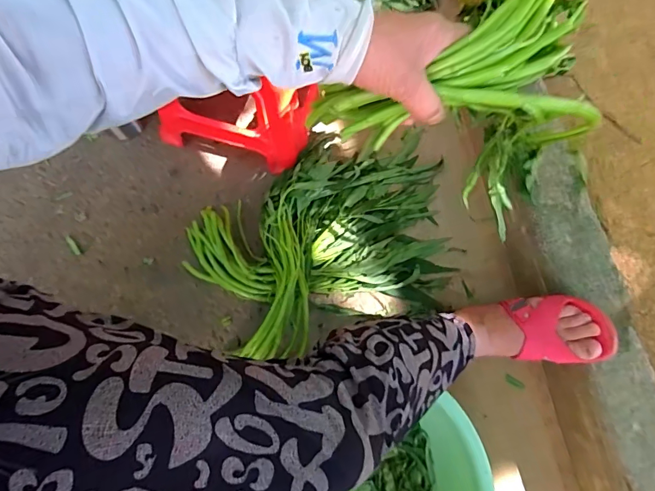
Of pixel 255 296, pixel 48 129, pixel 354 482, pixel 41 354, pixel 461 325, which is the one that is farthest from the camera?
pixel 255 296

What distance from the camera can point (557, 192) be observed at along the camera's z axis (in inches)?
26.10

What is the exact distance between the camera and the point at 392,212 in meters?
0.78

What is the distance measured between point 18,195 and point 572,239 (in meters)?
0.94

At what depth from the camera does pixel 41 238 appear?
749 mm

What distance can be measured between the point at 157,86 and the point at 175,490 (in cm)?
27.1

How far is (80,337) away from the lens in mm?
324

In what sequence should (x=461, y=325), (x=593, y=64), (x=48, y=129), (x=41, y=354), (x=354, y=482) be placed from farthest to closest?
1. (x=593, y=64)
2. (x=461, y=325)
3. (x=354, y=482)
4. (x=41, y=354)
5. (x=48, y=129)

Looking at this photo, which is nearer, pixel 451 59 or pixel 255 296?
pixel 451 59

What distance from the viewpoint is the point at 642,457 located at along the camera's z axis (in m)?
0.55

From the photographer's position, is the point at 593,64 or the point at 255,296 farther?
the point at 593,64

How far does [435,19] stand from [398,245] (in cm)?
47.7

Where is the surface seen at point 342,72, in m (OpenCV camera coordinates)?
(0.011, -0.125, 0.314)

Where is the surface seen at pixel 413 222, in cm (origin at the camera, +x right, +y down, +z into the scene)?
(15.7, -4.2, 78.4)

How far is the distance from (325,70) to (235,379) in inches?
9.42

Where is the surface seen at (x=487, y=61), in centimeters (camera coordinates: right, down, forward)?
(12.2, -14.1, 32.9)

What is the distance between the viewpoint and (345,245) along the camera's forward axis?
2.448 feet

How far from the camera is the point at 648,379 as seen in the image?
0.57 m

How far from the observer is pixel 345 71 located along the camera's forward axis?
0.31 m

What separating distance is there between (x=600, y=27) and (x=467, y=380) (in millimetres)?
734

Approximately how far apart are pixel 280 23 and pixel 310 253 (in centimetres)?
47.5

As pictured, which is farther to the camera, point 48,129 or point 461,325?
point 461,325

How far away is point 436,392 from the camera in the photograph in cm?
51.7
